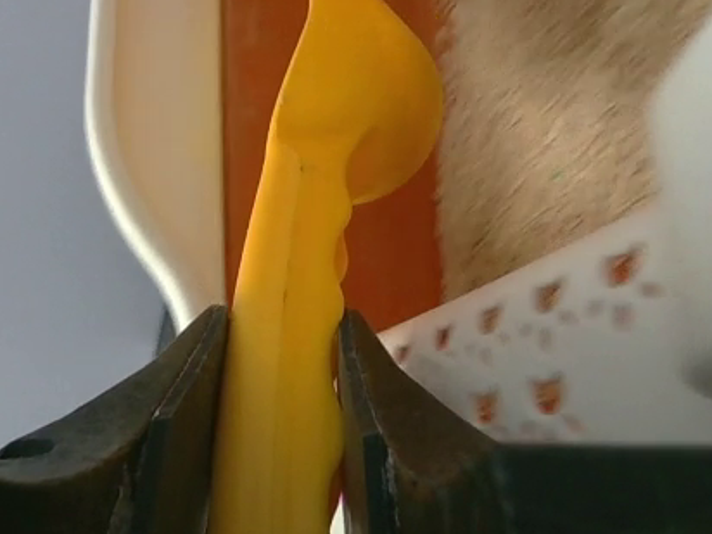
Prompt: Estimate the extra distance from the camera to point x=161, y=341 compared with point x=593, y=182.
Response: about 42.7 cm

Prompt: Estimate the extra distance from the camera to point x=493, y=76 compared with point x=201, y=491.
Response: about 19.3 cm

Prompt: Estimate the extra distance from the camera to point x=654, y=2 compared with point x=267, y=313.
Response: about 9.0 cm

Prompt: What's the distance from my viewpoint to point x=327, y=477?
Response: about 11.6 cm

Prompt: How far from point x=327, y=477 is point x=201, y=491?
Response: about 2.3 cm

